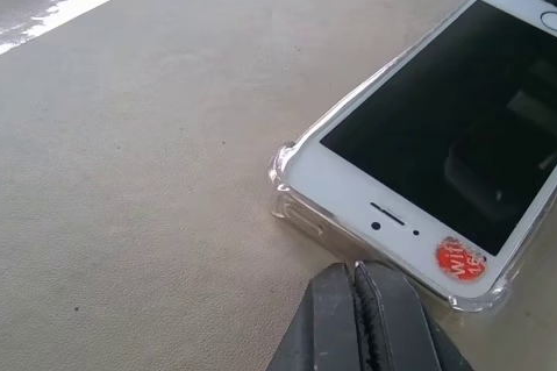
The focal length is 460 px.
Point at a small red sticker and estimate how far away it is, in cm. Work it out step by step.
Location: (458, 259)
Edge pixels: (437, 248), (481, 276)
Apparent size = sqrt((481 - 437)**2 + (276 - 248)**2) = 52 px
Real size ~ 1.1 cm
Depth = focal length * real size / apparent size = 460 * 1.1 / 52 = 9.7 cm
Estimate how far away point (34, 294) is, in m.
0.095
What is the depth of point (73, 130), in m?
0.119
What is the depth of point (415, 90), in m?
0.129
